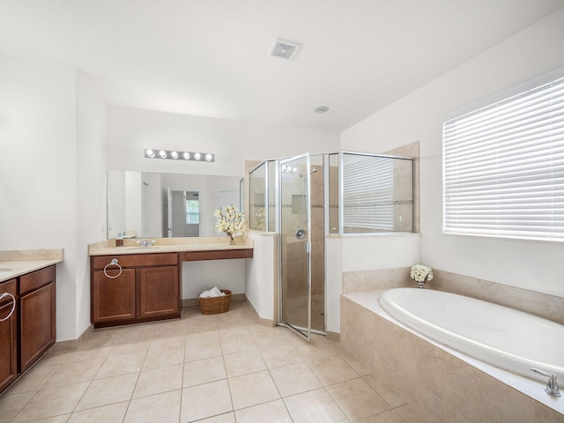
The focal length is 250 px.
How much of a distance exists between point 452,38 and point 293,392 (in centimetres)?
292

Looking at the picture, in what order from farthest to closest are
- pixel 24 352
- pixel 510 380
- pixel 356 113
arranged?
pixel 356 113 → pixel 24 352 → pixel 510 380

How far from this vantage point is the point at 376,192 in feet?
9.67

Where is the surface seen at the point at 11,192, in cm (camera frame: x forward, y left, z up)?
(222, 237, 17)

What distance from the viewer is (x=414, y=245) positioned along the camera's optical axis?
2.75 meters

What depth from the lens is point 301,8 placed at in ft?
5.55

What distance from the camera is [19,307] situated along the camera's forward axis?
1840mm

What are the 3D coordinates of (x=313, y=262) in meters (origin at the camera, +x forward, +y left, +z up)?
(2.88, -0.36, -0.58)

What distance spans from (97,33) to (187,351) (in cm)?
273

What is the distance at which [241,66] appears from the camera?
2.34m

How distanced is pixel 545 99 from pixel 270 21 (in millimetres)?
2033

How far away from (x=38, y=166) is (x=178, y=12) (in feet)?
6.06

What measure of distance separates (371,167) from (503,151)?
115cm

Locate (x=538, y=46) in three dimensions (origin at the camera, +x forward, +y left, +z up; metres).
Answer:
(1.81, -1.85, 1.19)

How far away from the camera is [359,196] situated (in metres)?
2.84

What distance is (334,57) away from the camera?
87.2 inches

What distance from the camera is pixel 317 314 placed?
2924 mm

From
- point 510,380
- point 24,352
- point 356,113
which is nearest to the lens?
point 510,380

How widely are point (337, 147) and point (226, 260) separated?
257 cm

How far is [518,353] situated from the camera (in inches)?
69.4

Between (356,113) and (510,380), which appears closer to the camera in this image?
(510,380)

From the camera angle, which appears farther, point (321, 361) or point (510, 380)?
point (321, 361)

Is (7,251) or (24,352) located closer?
(24,352)
